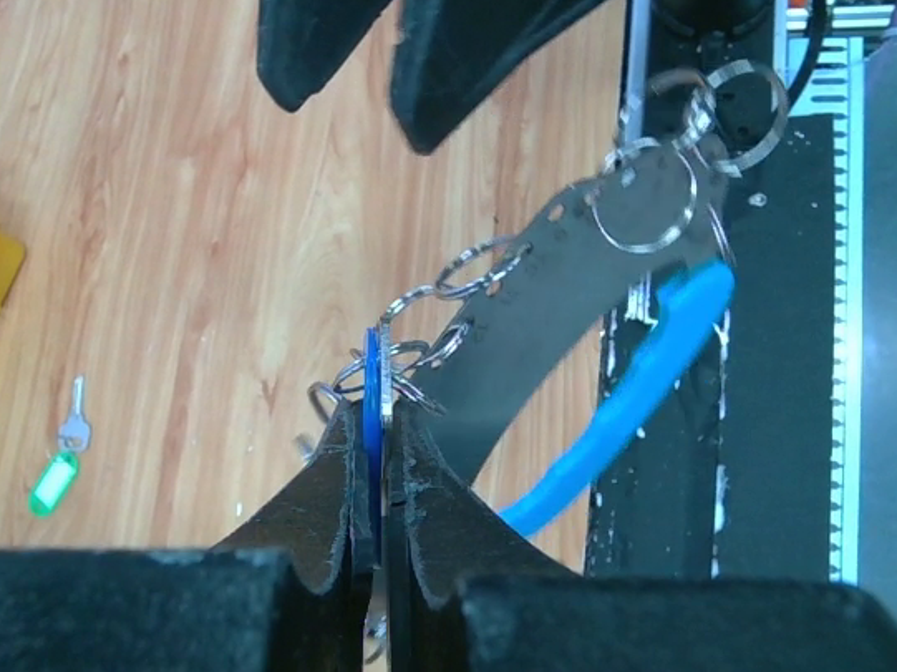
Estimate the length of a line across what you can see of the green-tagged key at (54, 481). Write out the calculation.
Physical span ≈ 4.8 cm
Edges: (35, 514), (72, 454)
Span in the image = √((72 - 35)² + (514 - 454)²) = 70 px
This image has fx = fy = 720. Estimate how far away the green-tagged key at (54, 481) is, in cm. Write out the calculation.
Depth = focal length × physical span / span in the image = 720 × 4.8 / 70 = 49.4 cm
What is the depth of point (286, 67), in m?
0.149
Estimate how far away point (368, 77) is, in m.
0.491
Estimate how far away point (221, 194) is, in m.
0.502
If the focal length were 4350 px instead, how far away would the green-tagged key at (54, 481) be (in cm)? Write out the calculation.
Depth = focal length × physical span / span in the image = 4350 × 4.8 / 70 = 298.3 cm
